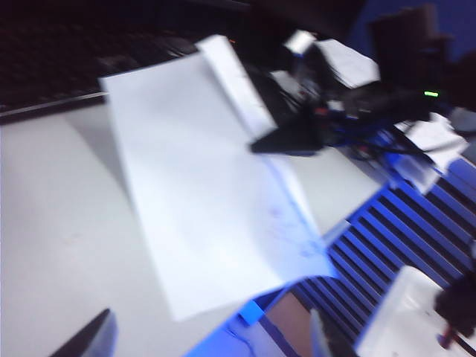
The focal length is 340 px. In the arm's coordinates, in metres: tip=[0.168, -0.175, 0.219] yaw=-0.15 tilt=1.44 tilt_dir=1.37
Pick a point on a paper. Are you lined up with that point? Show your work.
Paper: pixel (201, 201)
Going straight down, the gripper lands: below the picture
Error right in the picture: about 0.016 m
Error up in the picture: about 0.233 m
Picture right, in the arm's axes = (cos(yaw), sin(yaw)) = (cos(-0.15), sin(-0.15)) = (0.989, -0.149)
Picture up, in the arm's axes = (-sin(yaw), cos(yaw)) = (0.149, 0.989)
Move = error right * picture right + error up * picture up = 0.016 * (0.989, -0.149) + 0.233 * (0.149, 0.989) = (0.051, 0.228) m
Goal = tip + move = (0.168, -0.175) + (0.051, 0.228) = (0.219, 0.053) m
Distance to move = sqrt(0.051^2 + 0.228^2) = 0.234 m
Lined up (within 0.02 m)? 0.234 >= 0.02, so no
